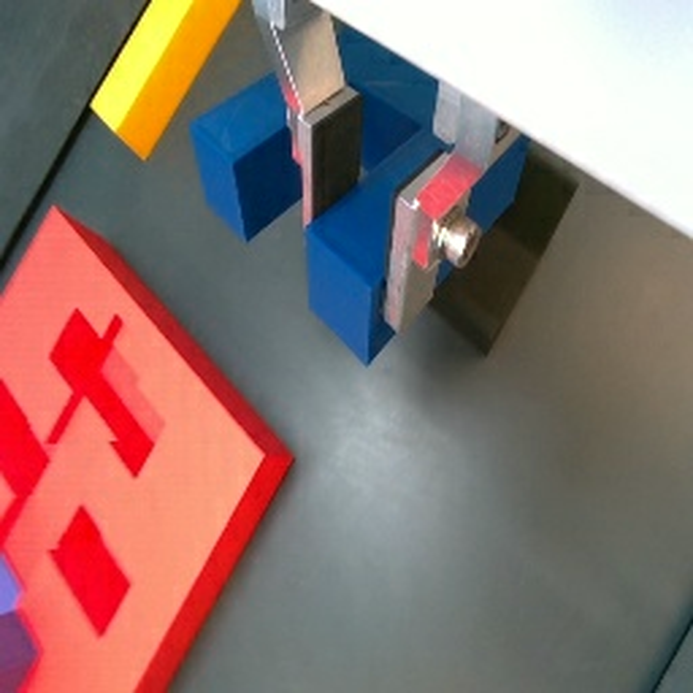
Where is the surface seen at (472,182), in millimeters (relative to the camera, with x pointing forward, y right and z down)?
(117, 37, -35)

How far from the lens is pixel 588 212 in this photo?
271 millimetres

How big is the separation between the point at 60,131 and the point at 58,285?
0.500 feet

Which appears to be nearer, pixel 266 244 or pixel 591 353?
pixel 591 353

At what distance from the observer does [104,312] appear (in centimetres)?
29.4

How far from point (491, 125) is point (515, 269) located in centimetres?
18.2

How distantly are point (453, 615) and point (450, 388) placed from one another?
105 mm

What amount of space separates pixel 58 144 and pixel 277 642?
38.1 centimetres

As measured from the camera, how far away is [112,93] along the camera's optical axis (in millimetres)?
346

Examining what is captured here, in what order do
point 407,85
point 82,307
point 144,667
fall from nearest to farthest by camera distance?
1. point 407,85
2. point 144,667
3. point 82,307

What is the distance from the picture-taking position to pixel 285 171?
200 mm

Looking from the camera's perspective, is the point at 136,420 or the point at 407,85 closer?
the point at 407,85

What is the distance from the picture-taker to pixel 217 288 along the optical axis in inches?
13.18

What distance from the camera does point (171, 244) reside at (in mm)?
353

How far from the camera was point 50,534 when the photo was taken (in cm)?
28.9

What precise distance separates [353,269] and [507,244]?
0.169 m

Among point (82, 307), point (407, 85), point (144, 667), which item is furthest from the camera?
point (82, 307)

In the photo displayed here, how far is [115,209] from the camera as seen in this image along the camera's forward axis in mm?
375

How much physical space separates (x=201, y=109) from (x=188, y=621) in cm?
30.4

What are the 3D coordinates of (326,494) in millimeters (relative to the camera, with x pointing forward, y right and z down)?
(288, -8, 74)

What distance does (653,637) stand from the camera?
9.02 inches

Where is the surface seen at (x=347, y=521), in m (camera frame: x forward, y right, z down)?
(0.282, 0.006, 0.086)
